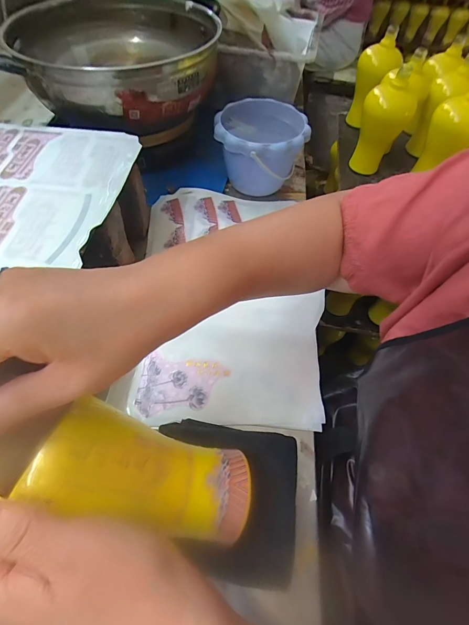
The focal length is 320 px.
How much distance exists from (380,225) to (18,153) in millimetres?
459

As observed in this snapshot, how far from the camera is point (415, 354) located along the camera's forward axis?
24.8 centimetres

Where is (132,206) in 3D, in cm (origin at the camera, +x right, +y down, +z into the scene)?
(-14.7, -15.4, 46.5)

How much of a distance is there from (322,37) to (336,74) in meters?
0.357

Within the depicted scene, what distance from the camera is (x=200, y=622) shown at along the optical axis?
16.6 cm

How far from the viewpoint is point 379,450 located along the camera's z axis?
0.830 feet

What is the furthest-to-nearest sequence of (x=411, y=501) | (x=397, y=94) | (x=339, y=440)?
(x=397, y=94) > (x=339, y=440) > (x=411, y=501)

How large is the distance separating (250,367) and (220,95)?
2.228 ft

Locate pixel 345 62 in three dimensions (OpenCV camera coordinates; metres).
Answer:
(0.778, -1.753, 2.244)

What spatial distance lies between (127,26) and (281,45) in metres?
0.328

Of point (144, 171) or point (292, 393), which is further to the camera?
point (144, 171)

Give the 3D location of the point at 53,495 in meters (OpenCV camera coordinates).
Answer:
(-0.102, 0.104, 0.181)

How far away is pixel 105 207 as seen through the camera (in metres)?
0.377

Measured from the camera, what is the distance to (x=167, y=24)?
60.3 cm

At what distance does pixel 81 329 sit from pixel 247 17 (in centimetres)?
73.6

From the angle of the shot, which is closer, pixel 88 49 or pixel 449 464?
pixel 449 464

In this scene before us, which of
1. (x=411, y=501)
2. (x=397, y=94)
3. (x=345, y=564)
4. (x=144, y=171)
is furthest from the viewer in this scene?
(x=397, y=94)

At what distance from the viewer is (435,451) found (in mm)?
214

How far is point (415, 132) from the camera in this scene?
828 millimetres

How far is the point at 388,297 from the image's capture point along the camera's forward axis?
0.981ft

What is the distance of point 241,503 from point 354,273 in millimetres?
215

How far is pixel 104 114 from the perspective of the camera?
0.464 meters
